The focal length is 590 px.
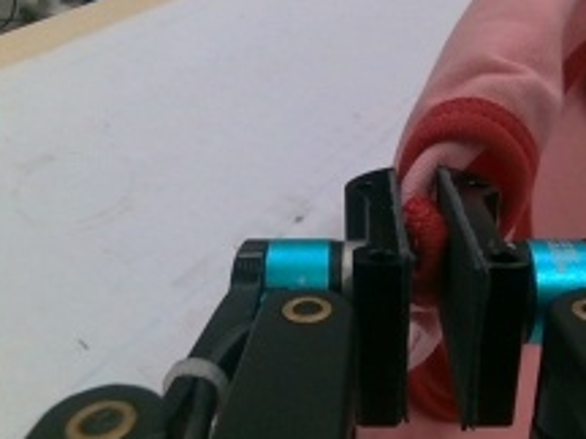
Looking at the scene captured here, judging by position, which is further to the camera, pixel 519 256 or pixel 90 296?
pixel 90 296

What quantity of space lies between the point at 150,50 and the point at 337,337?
13.04 inches

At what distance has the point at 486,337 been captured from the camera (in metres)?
0.080

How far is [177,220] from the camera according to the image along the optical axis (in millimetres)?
255

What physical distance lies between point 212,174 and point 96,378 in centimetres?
10.9

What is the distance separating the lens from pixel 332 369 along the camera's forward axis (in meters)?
0.062

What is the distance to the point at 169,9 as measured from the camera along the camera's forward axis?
40.7 cm

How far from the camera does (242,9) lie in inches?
16.08

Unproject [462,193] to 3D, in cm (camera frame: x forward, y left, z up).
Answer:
(10.0, -3.0, 0.4)

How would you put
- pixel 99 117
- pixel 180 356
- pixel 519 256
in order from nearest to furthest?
pixel 519 256 < pixel 180 356 < pixel 99 117

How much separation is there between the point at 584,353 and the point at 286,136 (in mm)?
245

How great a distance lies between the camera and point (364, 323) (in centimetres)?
8.3

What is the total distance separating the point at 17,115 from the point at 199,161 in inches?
4.08

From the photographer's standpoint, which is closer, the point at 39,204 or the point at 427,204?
the point at 427,204

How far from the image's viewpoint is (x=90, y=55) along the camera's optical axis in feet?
1.185

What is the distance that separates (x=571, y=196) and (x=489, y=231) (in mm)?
197

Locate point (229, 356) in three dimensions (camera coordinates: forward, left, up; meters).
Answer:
(0.076, 0.008, -0.017)

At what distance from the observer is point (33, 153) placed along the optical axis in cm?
29.2

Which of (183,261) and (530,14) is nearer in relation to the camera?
(530,14)

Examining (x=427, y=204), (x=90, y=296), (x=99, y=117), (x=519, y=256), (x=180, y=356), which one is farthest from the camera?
(x=99, y=117)

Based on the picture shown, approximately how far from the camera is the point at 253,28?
1.272 ft

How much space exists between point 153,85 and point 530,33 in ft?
0.777

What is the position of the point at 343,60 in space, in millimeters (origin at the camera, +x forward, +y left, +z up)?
(355, -31, 96)
